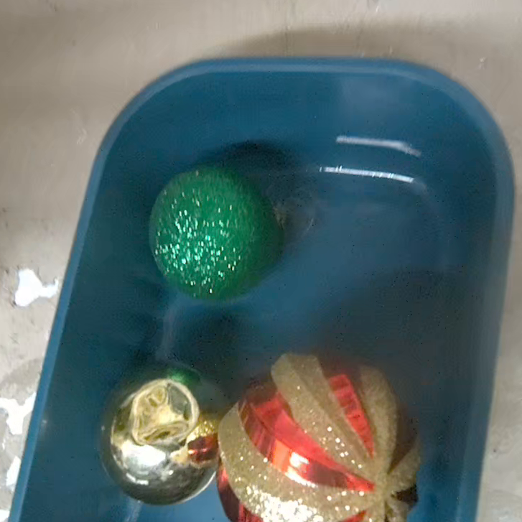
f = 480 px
Query: what depth is the red-and-gold ornament at
(A) 33.5 cm
(B) 15.7 cm
(C) 7.3 cm
(D) 3.4 cm
Result: B
Query: What's the actual width across the glittery green ball?
(A) 8.8 cm
(B) 5.4 cm
Result: B
Query: If you stretched a string from the red-and-gold ornament at (314, 437) straight to the glittery green ball at (214, 227), how long would it be?
(A) 2.8 cm
(B) 6.1 cm
(C) 4.2 cm
(D) 9.1 cm
Result: D
